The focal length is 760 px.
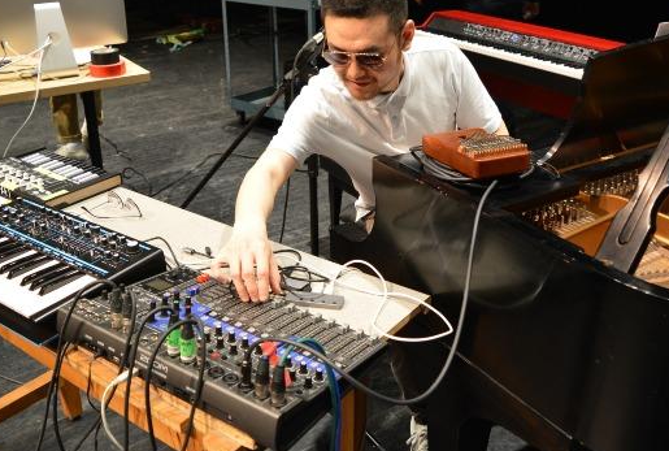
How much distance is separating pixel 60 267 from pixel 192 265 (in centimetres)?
27

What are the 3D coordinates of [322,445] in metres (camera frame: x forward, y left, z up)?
(2.29, 0.03, -0.65)

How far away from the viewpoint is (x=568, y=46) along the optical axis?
3.51 m

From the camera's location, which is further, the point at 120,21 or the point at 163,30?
the point at 163,30

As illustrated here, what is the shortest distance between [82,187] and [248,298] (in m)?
0.76

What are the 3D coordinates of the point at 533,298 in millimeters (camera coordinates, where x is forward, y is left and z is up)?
(1303, -341, -125)

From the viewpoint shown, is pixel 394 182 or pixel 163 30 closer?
pixel 394 182

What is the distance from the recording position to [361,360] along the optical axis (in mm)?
1299

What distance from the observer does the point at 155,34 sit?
7.62 meters

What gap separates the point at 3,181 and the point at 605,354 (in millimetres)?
1566

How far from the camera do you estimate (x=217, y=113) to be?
536 cm

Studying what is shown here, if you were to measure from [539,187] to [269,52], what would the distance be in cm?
561

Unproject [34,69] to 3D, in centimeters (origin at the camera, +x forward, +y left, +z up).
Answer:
(316, 125, 65)

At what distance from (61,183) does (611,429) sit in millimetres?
1455

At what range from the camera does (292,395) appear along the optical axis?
1184mm

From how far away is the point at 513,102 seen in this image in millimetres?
4350

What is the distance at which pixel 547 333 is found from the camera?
1.30 metres

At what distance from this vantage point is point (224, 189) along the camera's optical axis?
13.3 ft

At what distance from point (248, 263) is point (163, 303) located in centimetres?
18

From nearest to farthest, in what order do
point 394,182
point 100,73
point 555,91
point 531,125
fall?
point 394,182, point 100,73, point 555,91, point 531,125

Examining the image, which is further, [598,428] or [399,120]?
[399,120]

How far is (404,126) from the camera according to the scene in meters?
2.03

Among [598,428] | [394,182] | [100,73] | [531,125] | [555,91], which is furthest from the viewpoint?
[531,125]
